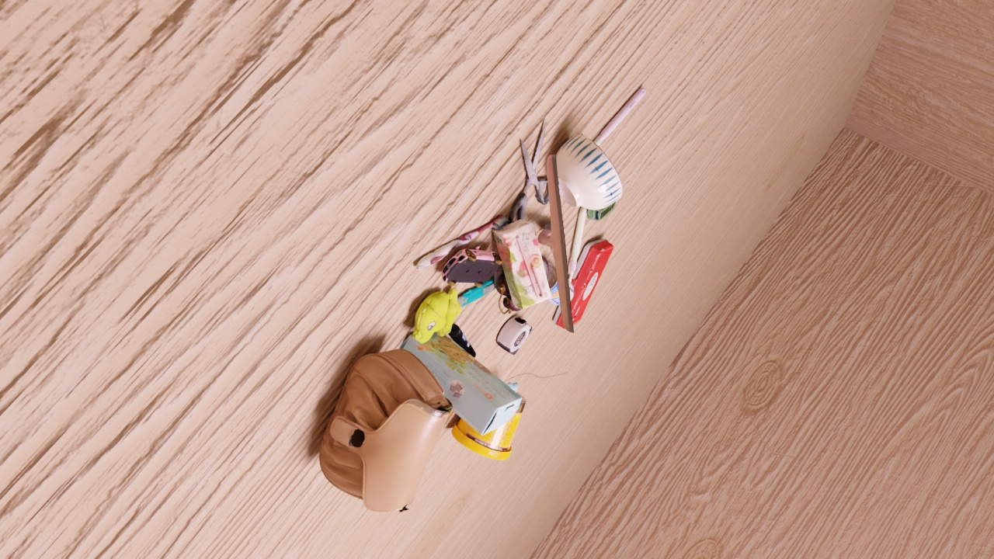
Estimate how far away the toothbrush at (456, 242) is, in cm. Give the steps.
Edge pixels: (415, 267), (504, 216)
Actual size across the line of sight ≈ 14.0 cm
Size in the image = √((504 - 415)² + (267 - 216)²) = 103 px
Focal length ≈ 710 px
Depth = focal length · actual size / size in the image = 710 · 14.0 / 103 = 96.5 cm
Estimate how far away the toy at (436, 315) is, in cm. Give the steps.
Edge pixels: (455, 289), (418, 342)
Actual size across the line of sight ≈ 9.2 cm
Size in the image = √((455 - 418)² + (342 - 289)²) = 65 px
Depth = focal length · actual size / size in the image = 710 · 9.2 / 65 = 100.5 cm
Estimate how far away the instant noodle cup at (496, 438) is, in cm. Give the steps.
Edge pixels: (452, 429), (517, 429)
Actual size across the line of sight ≈ 12.2 cm
Size in the image = 517 - 452 = 65 px
Depth = focal length · actual size / size in the image = 710 · 12.2 / 65 = 133.3 cm
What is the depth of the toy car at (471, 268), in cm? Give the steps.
Edge pixels: (442, 268), (501, 268)
Actual size across the line of sight ≈ 8.3 cm
Size in the image = 501 - 442 = 59 px
Depth = focal length · actual size / size in the image = 710 · 8.3 / 59 = 99.9 cm
